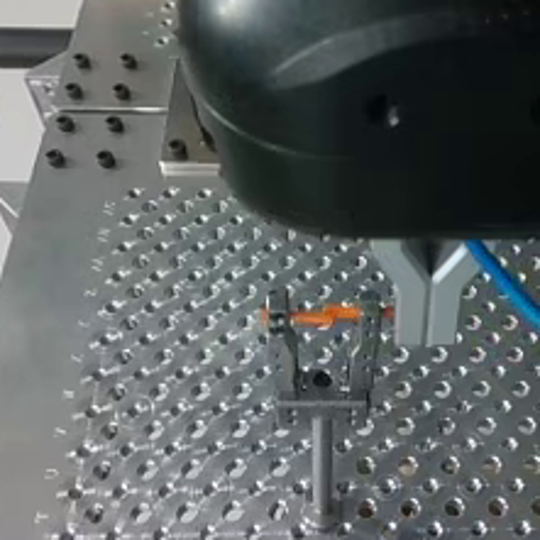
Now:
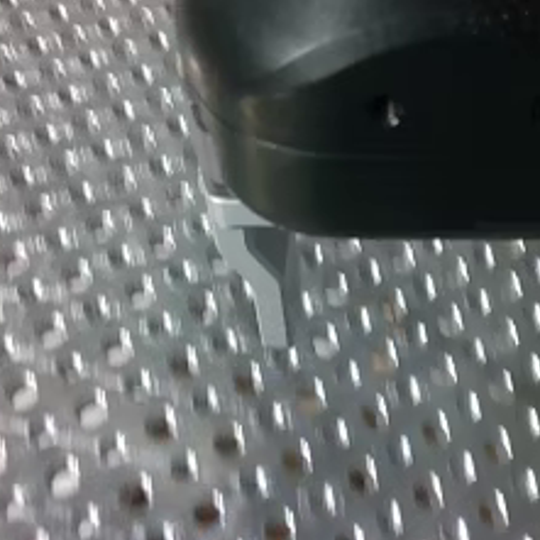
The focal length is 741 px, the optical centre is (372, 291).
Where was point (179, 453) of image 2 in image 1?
out of view
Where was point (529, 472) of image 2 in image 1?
out of view
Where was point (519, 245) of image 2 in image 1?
[538, 465]
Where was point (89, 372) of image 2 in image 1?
out of view
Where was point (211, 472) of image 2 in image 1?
out of view
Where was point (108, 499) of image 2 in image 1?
out of view
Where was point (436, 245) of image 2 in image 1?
[476, 487]
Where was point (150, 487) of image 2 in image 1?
out of view
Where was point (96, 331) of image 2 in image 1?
out of view
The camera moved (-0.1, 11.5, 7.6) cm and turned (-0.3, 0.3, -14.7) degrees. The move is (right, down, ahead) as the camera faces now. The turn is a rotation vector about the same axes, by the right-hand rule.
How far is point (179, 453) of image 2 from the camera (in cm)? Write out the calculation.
Match in image 1: out of view, so can't triangulate
Estimated depth ≈ 21.3 cm
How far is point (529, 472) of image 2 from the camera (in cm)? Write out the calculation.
Match in image 1: out of view, so can't triangulate
Estimated depth ≈ 23.1 cm
